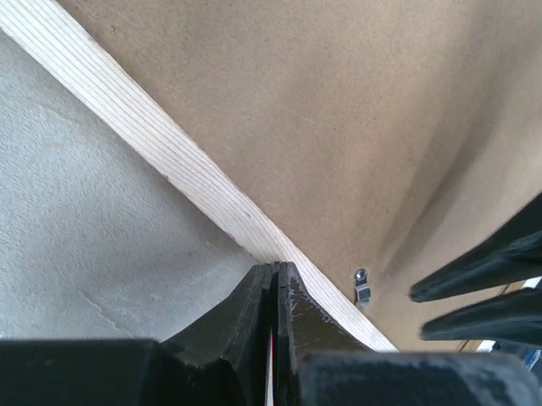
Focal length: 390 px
1. Which is closer: the spot at pixel x=227, y=165, the spot at pixel x=179, y=338?
(A) the spot at pixel x=227, y=165
(B) the spot at pixel x=179, y=338
(B) the spot at pixel x=179, y=338
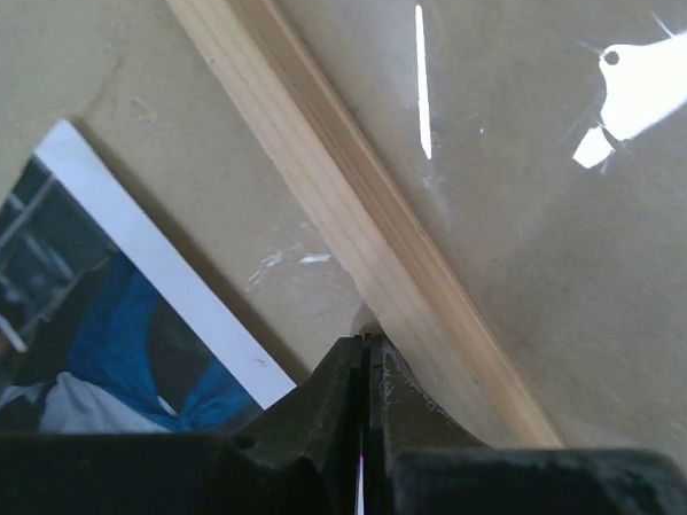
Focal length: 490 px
2. Which is closer: the spot at pixel x=127, y=396, the spot at pixel x=577, y=212?
(A) the spot at pixel x=577, y=212
(B) the spot at pixel x=127, y=396
(A) the spot at pixel x=577, y=212
